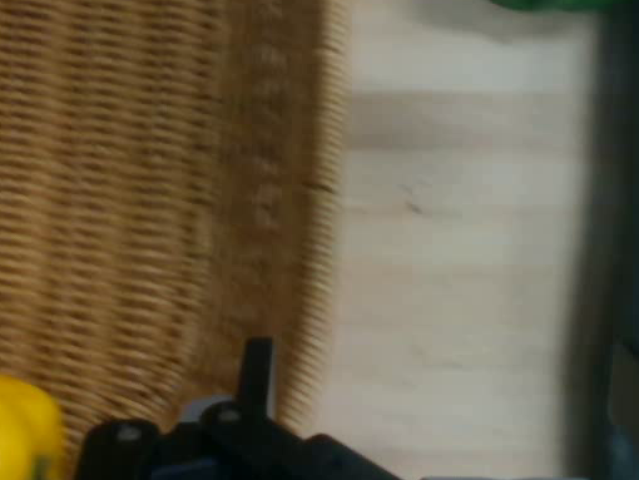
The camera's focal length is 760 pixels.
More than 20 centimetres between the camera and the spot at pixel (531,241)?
yes
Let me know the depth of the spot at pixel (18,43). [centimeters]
about 30.4 centimetres
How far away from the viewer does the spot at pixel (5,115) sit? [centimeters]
about 30.2 centimetres
